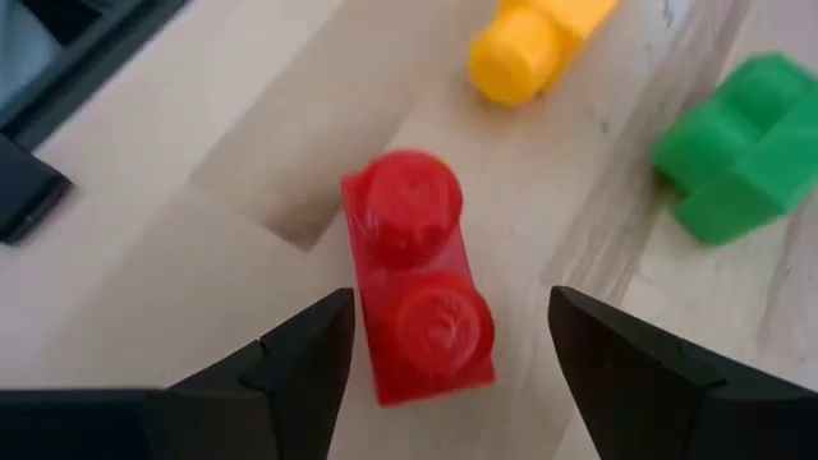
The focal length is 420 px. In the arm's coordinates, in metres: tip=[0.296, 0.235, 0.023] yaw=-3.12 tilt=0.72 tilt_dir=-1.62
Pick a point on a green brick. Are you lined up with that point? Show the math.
Green brick: at (736, 152)
Where the gripper would land if it went straight down: (450, 302)
Offset right in the image ≈ 0.088 m
Offset up in the image ≈ 0.044 m
Image right, in the arm's axes = (cos(yaw), sin(yaw)) = (cos(-3.12), sin(-3.12)) = (-1.000, -0.022)
Image up, in the arm's axes = (-sin(yaw), cos(yaw)) = (0.022, -1.000)
Move = offset right × image right + offset up × image up = 0.088 × (-1.000, -0.022) + 0.044 × (0.022, -1.000) = (-0.087, -0.046) m
Goal = tip + move = (0.296, 0.235) + (-0.087, -0.046) = (0.209, 0.189) m
Length of the move = √((-0.087)² + (-0.046)²) = 0.098 m
Lined up (within 0.02 m)? 0.098 ≥ 0.02, so no
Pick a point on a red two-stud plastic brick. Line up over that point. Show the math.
Red two-stud plastic brick: at (427, 314)
Where the gripper would land if it went straight down: (450, 302)
Offset right in the image ≈ -0.007 m
Offset up in the image ≈ -0.006 m
Image right, in the arm's axes = (cos(yaw), sin(yaw)) = (cos(-3.12), sin(-3.12)) = (-1.000, -0.022)
Image up, in the arm's axes = (-sin(yaw), cos(yaw)) = (0.022, -1.000)
Move = offset right × image right + offset up × image up = -0.007 × (-1.000, -0.022) + (-0.006) × (0.022, -1.000) = (0.007, 0.006) m
Goal = tip + move = (0.296, 0.235) + (0.007, 0.006) = (0.303, 0.241) m
Length of the move = √(0.007² + 0.006²) = 0.009 m
Already lined up (within 0.02 m)? 0.009 < 0.02, so yes
